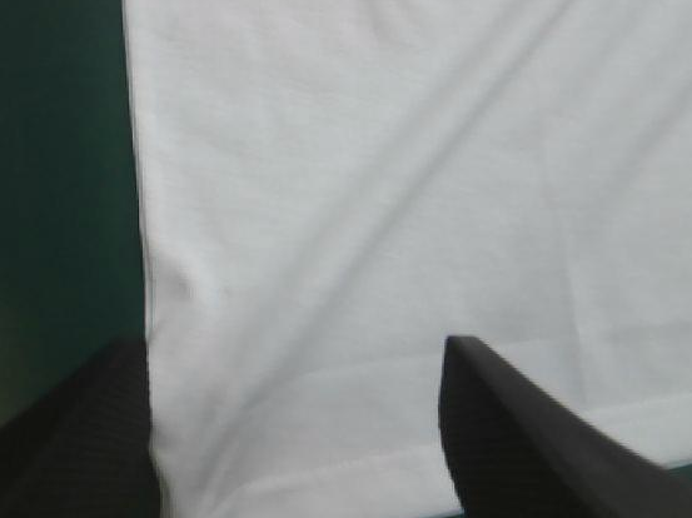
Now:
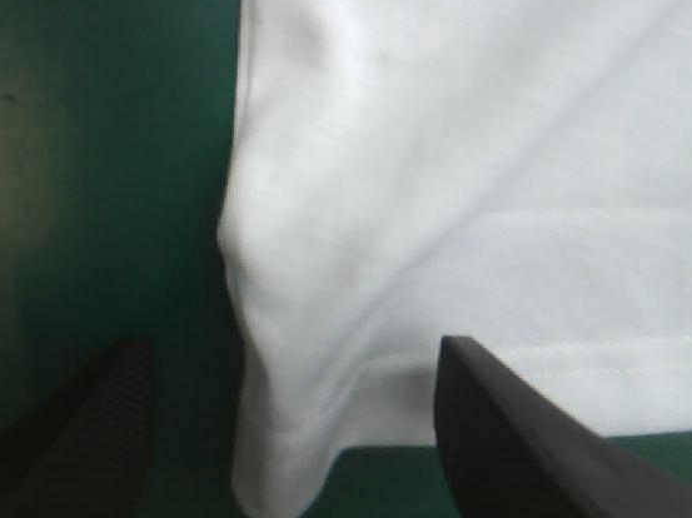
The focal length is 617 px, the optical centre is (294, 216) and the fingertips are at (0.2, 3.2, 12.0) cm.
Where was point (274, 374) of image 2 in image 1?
[173, 487]
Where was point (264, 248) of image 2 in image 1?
[163, 409]
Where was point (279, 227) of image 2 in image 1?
[173, 396]
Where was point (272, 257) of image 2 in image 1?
[168, 414]
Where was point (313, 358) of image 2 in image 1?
[195, 472]
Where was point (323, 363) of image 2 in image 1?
[203, 476]
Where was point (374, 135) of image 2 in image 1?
[224, 334]
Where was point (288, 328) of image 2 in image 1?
[179, 455]
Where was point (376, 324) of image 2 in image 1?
[234, 448]
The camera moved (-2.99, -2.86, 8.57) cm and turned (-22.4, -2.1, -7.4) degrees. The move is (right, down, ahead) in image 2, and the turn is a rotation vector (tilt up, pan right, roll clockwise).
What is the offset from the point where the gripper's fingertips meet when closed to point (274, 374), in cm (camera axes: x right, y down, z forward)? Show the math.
Match in image 1: (173, 487)
Lens distortion: small
With the camera's turn undone = (173, 487) rotated by (22.4, 2.1, 7.4) degrees = (189, 215)
Parallax in y = 215 − 374 = -159 px
Pixels from centre = 215 − 216 = -1 px
Depth = (focal length × move down − pixels from centre × move ahead) / parallax = (617 × (-2.86) − (-1) × 8.57) / (-159) = (-1764.62 − (-8.57)) / (-159) = -1756.05 / (-159) = 11.0 cm
Right of the camera = (x − centre x) × depth / focal length = (274 − 294) × 11.0 / 617 = -0.4 cm
Down from the camera = (y − centre y) × depth / focal length = (374 − 216) × 11.0 / 617 = 2.8 cm
From the fingertips = (right, down, depth) − fingertips = (-0.4, 2.8, 11.0) − (0.2, 3.2, 12.0) = (-0.6, -0.4, -1.0) cm
Between the fingers? yes
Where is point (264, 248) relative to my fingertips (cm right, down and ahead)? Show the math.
Match in image 1: (163, 409)
Lens distortion: small
With the camera's turn undone = (163, 409) rotated by (22.4, 2.1, 7.4) degrees = (184, 146)
Parallax in y = 146 − 248 = -102 px
Pixels from centre = 146 − 216 = -70 px
Depth = (focal length × move down − pixels from centre × move ahead) / parallax = (617 × (-2.86) − (-70) × 8.57) / (-102) = (-1764.62 − (-599.9)) / (-102) = -1164.72 / (-102) = 11.4 cm
Right of the camera = (x − centre x) × depth / focal length = (264 − 294) × 11.4 / 617 = -0.6 cm
Down from the camera = (y − centre y) × depth / focal length = (248 − 216) × 11.4 / 617 = 0.6 cm
From the fingertips = (right, down, depth) − fingertips = (-0.6, 0.6, 11.4) − (0.2, 3.2, 12.0) = (-0.8, -2.6, -0.6) cm
Between the fingers? no
